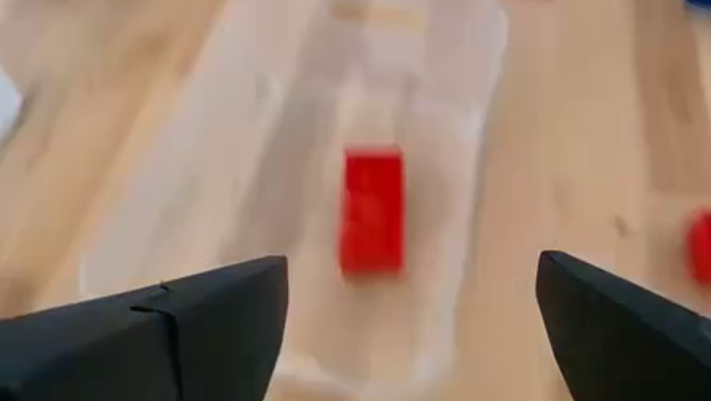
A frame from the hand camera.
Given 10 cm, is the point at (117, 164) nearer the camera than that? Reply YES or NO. NO.
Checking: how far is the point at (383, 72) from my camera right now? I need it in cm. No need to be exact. 34 cm.
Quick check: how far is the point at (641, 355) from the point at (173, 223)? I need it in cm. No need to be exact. 27 cm.
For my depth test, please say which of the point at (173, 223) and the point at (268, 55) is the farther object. The point at (268, 55).
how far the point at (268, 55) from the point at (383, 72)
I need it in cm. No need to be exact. 8 cm.
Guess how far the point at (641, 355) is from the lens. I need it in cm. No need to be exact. 7 cm.
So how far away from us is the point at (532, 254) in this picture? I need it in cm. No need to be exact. 28 cm.
